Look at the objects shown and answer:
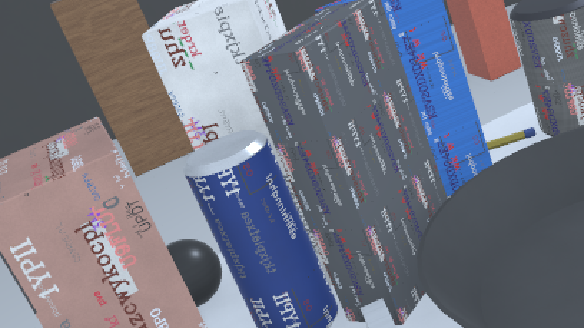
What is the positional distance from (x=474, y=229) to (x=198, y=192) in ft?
0.580

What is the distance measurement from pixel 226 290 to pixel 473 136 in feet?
0.731

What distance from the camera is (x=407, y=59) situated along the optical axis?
0.560 m

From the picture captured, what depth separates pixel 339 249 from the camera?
46.6cm

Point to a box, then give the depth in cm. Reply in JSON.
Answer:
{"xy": [352, 151], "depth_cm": 44.0}

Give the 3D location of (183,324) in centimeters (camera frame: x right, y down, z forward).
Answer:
(-5.6, 8.4, 41.7)

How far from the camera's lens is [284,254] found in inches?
18.44

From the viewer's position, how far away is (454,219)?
487 millimetres

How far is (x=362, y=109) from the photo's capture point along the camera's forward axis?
449mm

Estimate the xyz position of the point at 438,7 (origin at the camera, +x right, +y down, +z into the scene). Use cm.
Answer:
(10.6, -11.4, 55.1)

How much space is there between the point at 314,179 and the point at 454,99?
17.7 cm

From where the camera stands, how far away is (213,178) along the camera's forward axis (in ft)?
1.470

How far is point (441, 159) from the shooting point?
588 millimetres

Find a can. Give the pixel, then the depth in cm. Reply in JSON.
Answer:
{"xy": [568, 58], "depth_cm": 57.3}

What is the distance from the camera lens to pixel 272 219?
46.1cm
